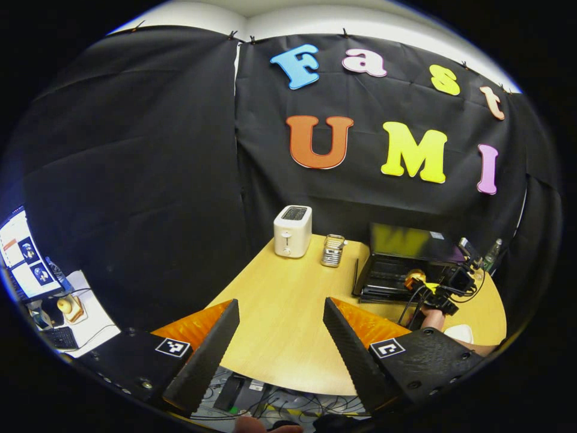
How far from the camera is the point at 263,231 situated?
1.094 m

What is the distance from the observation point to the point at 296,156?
0.891 m

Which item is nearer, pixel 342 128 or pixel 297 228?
pixel 297 228

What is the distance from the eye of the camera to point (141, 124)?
1.453 feet

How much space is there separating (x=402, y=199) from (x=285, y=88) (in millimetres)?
840

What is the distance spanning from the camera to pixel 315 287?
55.6 cm

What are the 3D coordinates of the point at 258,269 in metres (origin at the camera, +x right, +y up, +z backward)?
(-0.105, -0.206, -0.636)

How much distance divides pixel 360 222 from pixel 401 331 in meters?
0.865

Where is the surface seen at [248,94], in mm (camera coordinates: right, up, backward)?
(-200, 704, -778)

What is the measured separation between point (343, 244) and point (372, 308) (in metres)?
0.285

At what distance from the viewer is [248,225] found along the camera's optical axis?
1096 millimetres

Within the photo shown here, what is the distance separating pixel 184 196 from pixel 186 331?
2.401 ft

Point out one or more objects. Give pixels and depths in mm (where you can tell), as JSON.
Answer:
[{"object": "oven", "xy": [408, 258], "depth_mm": 405}, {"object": "table", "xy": [288, 300], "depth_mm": 502}, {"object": "white toaster", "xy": [293, 231], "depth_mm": 656}, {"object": "small metal holder", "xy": [332, 249], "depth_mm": 684}, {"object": "monitor", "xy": [23, 255]}]

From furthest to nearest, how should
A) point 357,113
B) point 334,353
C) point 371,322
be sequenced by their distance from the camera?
point 357,113, point 334,353, point 371,322

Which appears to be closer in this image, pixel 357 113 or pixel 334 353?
pixel 334 353

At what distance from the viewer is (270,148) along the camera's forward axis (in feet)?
2.906

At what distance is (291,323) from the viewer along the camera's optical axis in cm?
42.3

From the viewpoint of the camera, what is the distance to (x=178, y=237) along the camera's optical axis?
27.55 inches
